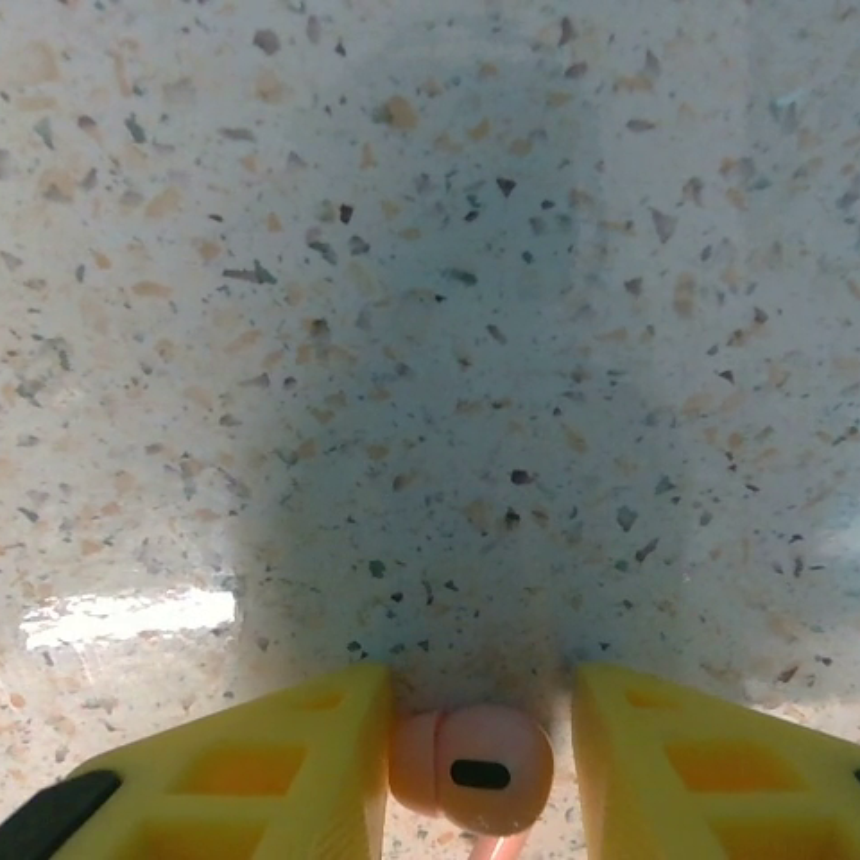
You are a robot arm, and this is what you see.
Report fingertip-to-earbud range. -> About 0.4 inches from the earbud.
